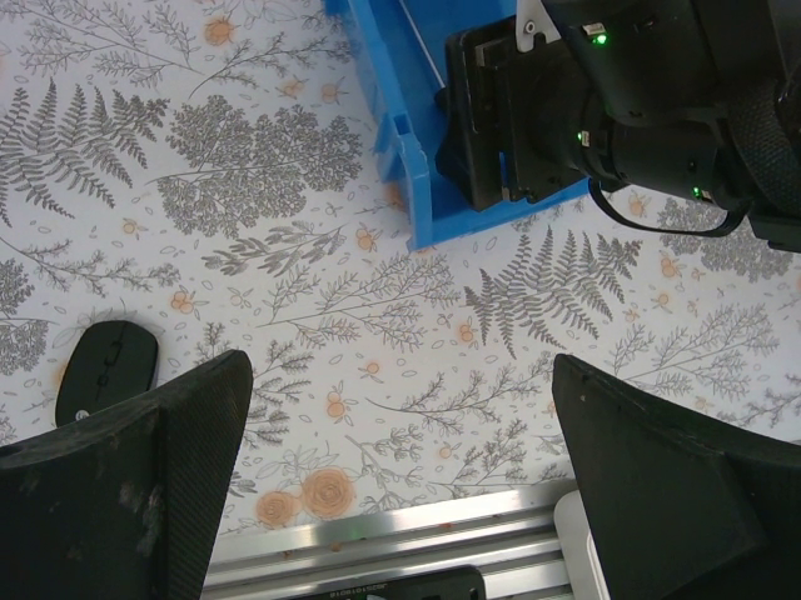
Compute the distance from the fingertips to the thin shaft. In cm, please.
32.1cm.
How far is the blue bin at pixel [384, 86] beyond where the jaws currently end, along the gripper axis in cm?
18.7cm.
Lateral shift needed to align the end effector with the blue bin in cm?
Left: 1.0cm.
